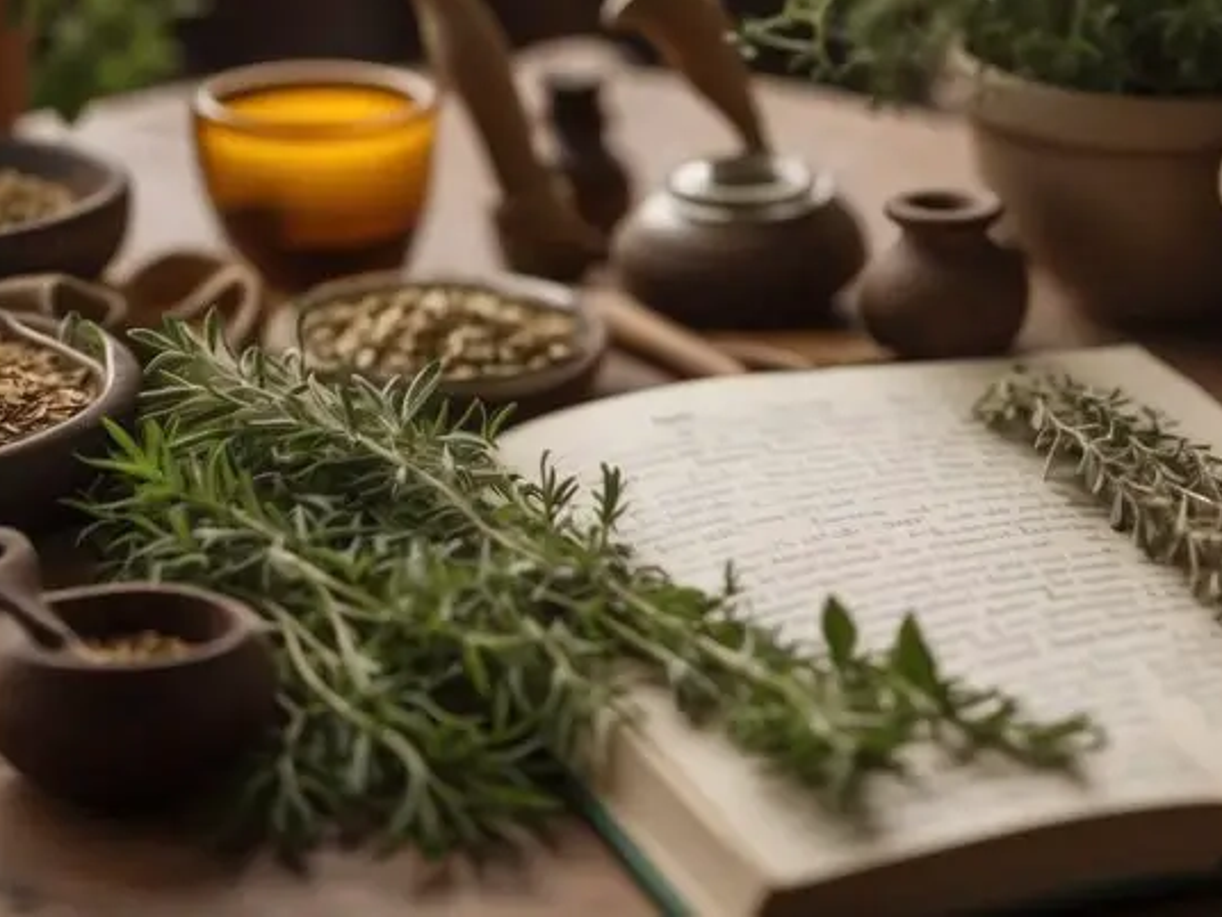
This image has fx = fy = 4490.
The true width of the fresh green herb sprig seen at (475, 614) is 9 cm.
